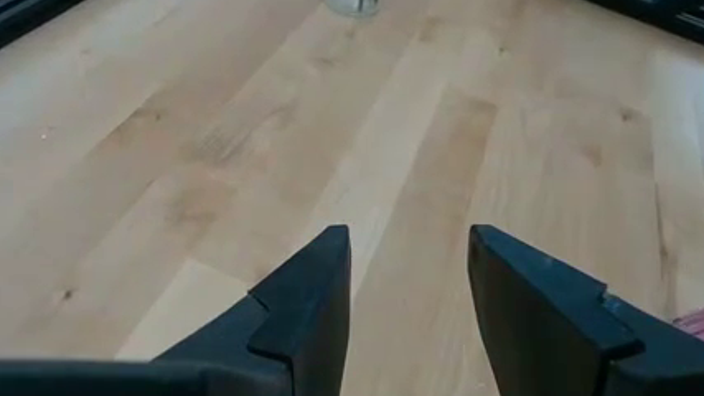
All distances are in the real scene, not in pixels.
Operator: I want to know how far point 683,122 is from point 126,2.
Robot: 0.53m.
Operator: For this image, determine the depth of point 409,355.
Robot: 0.30m.
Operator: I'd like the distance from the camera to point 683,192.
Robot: 0.44m.
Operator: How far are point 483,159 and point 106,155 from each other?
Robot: 0.27m.
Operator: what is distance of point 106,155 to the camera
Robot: 0.34m.
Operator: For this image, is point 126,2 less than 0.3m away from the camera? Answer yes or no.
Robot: No.
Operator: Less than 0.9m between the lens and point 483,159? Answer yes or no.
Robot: Yes.
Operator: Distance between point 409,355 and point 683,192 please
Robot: 0.30m.
